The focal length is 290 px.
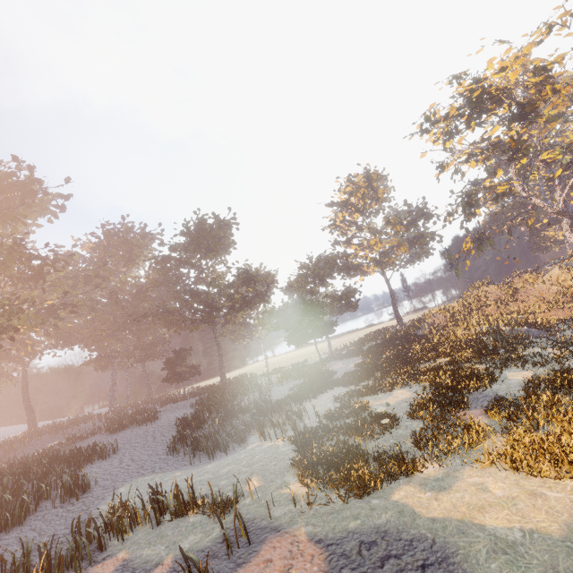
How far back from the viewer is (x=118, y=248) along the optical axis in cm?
5375

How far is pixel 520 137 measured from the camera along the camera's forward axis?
3172 centimetres

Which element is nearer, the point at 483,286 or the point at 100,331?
the point at 483,286

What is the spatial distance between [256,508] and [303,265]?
52059 millimetres

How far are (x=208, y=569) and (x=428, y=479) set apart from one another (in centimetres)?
665

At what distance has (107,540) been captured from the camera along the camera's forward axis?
10805 millimetres

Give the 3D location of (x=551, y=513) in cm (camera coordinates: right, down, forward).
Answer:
(591, 507, 640)

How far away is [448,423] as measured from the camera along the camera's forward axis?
12.1 m

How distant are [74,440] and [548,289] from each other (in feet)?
190

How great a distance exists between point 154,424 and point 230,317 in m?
21.2

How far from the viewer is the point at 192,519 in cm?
1044

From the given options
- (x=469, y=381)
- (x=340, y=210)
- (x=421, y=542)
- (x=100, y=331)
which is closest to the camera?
(x=421, y=542)

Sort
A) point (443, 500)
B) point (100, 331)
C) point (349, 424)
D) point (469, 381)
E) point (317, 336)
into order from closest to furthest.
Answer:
point (443, 500) → point (349, 424) → point (469, 381) → point (317, 336) → point (100, 331)

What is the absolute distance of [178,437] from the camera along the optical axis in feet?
74.7

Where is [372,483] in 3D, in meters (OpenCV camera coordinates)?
(2.64, 6.08, 8.86)

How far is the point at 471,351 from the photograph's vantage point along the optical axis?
2188 centimetres

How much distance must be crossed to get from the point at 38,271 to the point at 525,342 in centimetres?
4327

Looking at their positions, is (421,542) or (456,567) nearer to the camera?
(456,567)

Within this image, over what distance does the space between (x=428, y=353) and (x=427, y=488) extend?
18.9 m

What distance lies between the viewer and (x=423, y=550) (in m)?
6.43

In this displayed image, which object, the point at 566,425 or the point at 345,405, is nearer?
the point at 566,425

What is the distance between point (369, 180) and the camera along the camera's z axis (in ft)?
183

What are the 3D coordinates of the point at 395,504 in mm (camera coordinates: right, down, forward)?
(3091, 6195, 8141)
